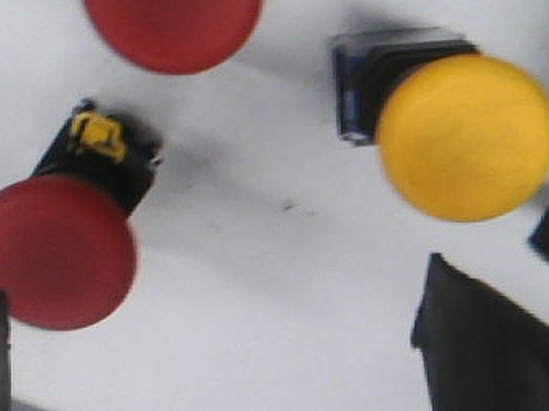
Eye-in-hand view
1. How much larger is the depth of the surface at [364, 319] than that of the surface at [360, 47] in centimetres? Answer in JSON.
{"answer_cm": 5.4}
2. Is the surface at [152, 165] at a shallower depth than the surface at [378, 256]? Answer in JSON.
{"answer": true}
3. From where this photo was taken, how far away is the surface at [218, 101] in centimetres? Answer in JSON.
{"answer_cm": 24.3}
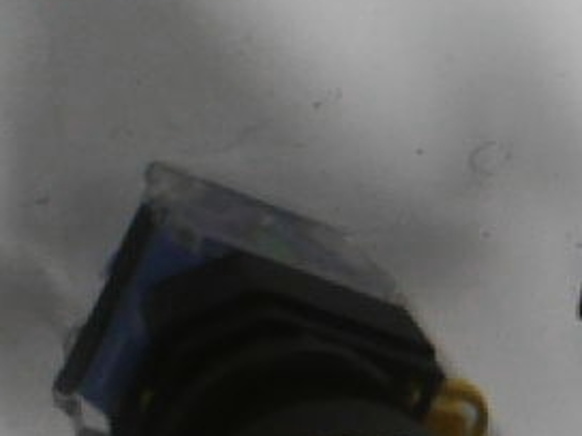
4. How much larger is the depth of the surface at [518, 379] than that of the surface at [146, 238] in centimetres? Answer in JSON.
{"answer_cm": 4.7}
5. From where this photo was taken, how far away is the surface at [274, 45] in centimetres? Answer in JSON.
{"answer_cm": 14.4}
